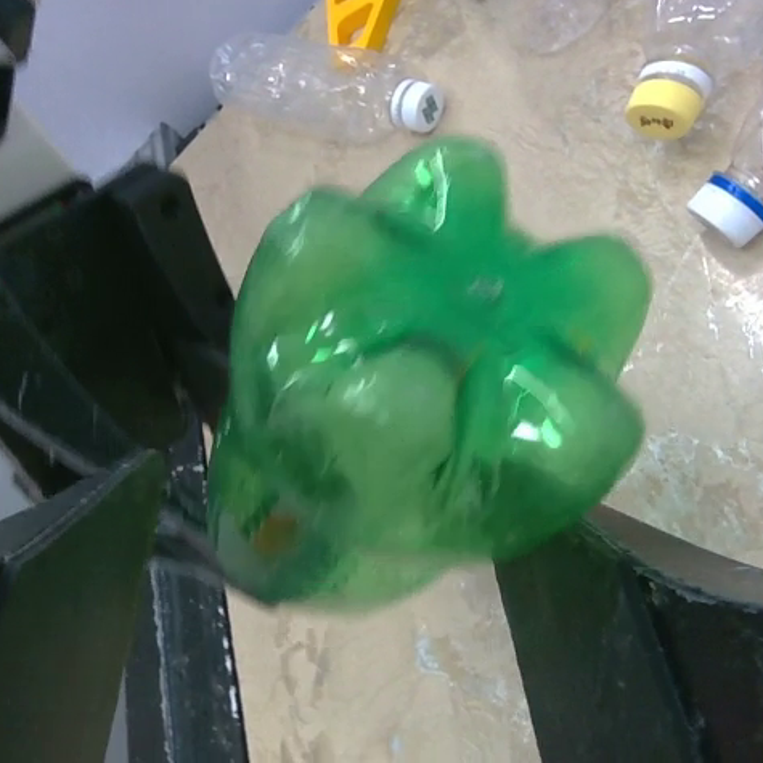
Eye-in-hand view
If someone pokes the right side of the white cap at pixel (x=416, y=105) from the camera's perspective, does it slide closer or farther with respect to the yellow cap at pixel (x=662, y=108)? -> farther
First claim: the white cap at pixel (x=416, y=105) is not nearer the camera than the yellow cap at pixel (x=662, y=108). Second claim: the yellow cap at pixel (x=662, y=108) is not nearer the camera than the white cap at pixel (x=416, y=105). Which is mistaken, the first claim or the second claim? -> the second claim
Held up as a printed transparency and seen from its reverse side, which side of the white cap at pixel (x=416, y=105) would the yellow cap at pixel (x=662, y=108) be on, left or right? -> left
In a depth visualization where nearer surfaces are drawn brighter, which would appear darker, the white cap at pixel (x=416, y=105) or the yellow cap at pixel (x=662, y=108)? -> the white cap
